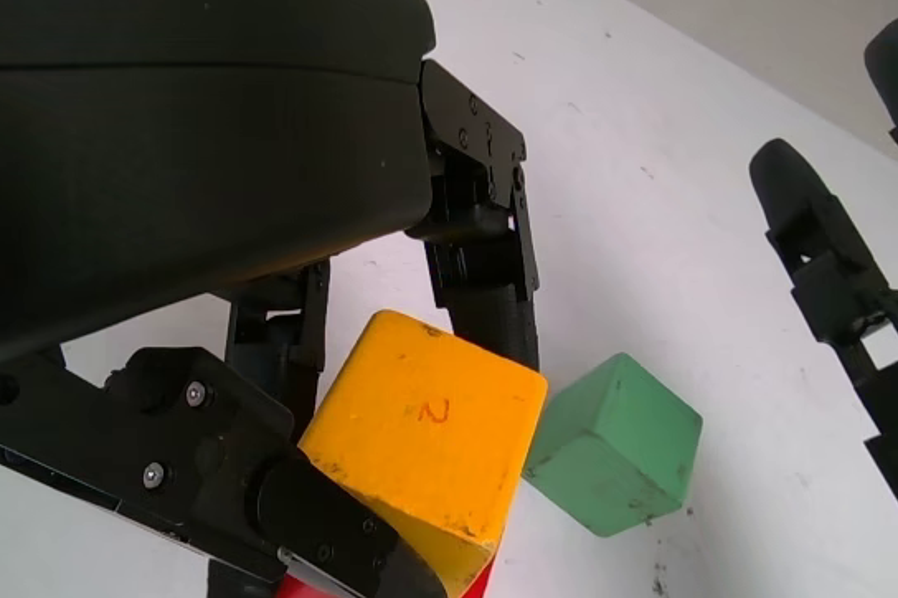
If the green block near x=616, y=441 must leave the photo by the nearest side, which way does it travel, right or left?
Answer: right
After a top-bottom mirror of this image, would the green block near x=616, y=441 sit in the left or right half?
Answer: right
